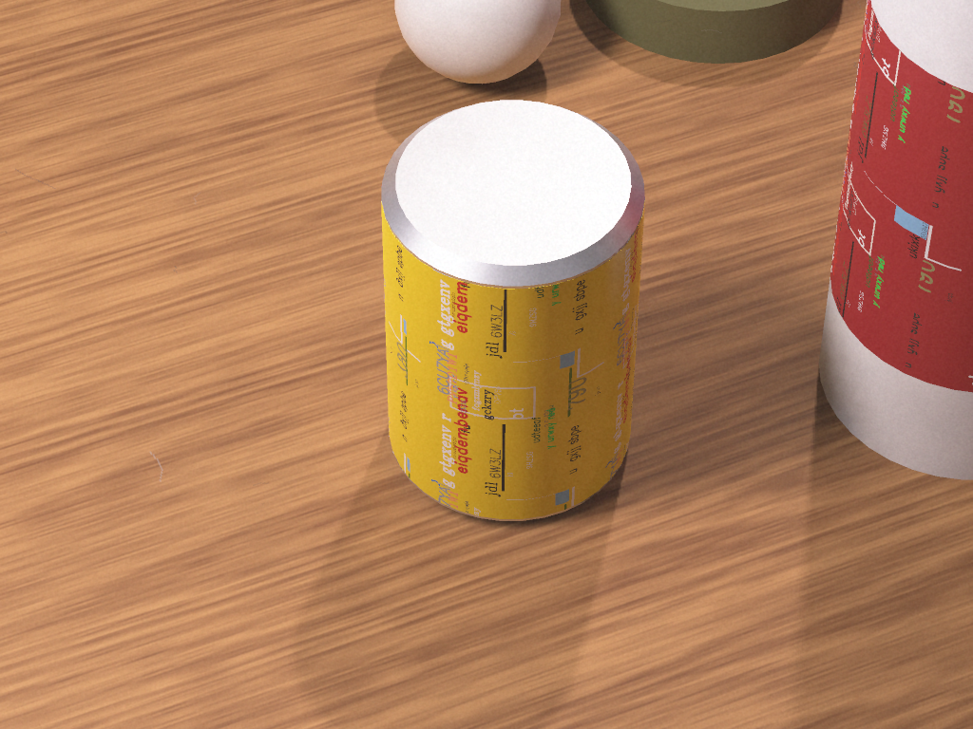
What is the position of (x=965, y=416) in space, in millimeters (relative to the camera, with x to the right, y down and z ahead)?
(142, 15, 855)

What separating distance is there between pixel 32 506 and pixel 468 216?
172 mm

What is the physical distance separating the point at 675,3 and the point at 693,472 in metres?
0.190

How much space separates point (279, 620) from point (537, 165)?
15.3 centimetres

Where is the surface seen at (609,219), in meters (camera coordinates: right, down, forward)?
(0.034, -0.040, 0.795)

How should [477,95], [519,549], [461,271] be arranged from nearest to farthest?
[461,271], [519,549], [477,95]

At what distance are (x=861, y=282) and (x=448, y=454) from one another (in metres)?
0.131

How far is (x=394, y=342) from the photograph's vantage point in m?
0.833

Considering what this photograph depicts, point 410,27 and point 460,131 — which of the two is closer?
point 460,131

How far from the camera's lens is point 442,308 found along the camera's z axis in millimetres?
799

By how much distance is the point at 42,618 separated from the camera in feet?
2.756

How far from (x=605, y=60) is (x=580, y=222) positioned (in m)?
0.219

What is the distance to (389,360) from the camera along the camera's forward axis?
2.782ft

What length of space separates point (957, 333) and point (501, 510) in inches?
5.65

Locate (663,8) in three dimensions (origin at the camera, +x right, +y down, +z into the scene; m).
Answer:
(0.061, -0.122, 0.988)

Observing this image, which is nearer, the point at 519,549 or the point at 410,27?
the point at 519,549

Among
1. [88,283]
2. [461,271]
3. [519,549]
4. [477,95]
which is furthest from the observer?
[477,95]

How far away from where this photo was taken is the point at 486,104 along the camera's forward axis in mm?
826

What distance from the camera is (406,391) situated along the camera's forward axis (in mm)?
841

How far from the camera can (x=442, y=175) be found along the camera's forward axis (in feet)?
2.647

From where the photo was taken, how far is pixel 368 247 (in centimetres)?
94.1

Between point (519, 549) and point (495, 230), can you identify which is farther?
point (519, 549)

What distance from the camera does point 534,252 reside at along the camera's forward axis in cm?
78.7
